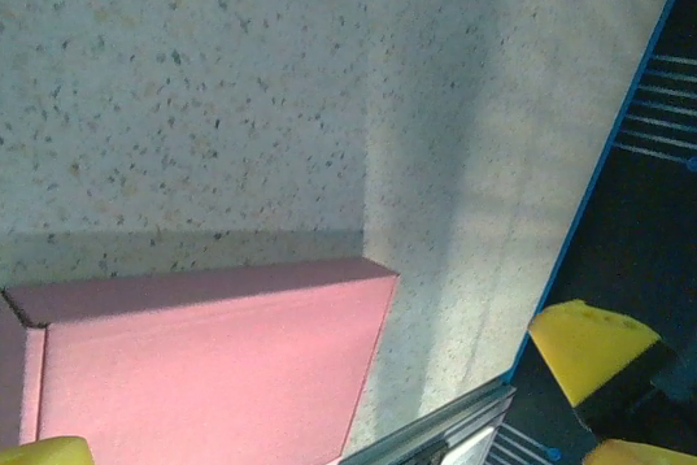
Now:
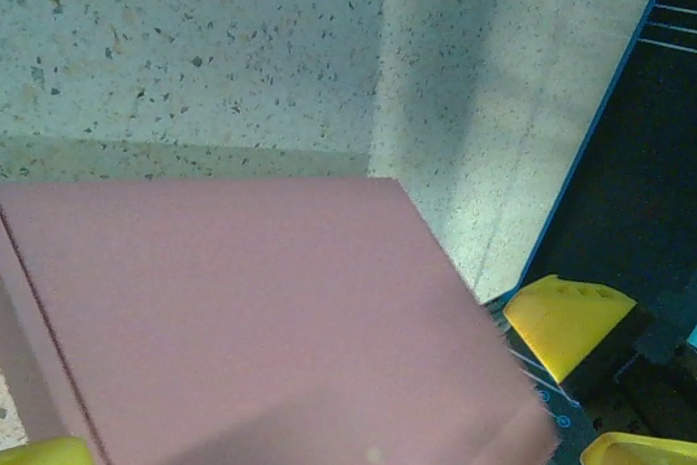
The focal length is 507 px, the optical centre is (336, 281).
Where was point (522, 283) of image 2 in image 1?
[518, 363]
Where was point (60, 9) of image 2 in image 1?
[122, 219]
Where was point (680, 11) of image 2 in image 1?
[649, 121]
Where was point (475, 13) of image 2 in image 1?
[449, 157]
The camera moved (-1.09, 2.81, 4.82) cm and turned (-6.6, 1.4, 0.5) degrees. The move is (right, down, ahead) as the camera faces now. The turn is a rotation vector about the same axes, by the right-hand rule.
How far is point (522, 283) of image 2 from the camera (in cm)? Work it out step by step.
Match in image 1: (518, 363)
Lens distortion: small
With the camera's turn undone = (518, 363) rotated by (6.6, -1.4, -0.5) degrees = (503, 302)
Disparity in x = 503 - 522 = -19 px
Pixels from centre = 503 - 336 = 167 px
Depth = (focal length * move right - pixels from centre * move ahead) / disparity = (507 * (-1.09) - 167 * 4.82) / (-19) = (-552.63 - 804.94) / (-19) = -1357.57 / (-19) = 71.5 cm
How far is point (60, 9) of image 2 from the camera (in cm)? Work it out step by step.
Match in image 1: (122, 219)
Lens distortion: small
With the camera's turn undone = (122, 219) rotated by (6.6, -1.4, -0.5) degrees = (102, 160)
Disparity in y = 160 - 9 = 151 px
Pixels from centre = 160 - 281 = -121 px
Depth = (focal length * move down - pixels from centre * move ahead) / disparity = (507 * 2.81 - (-121) * 4.82) / 151 = (1424.67 - (-583.22)) / 151 = 2007.89 / 151 = 13.3 cm
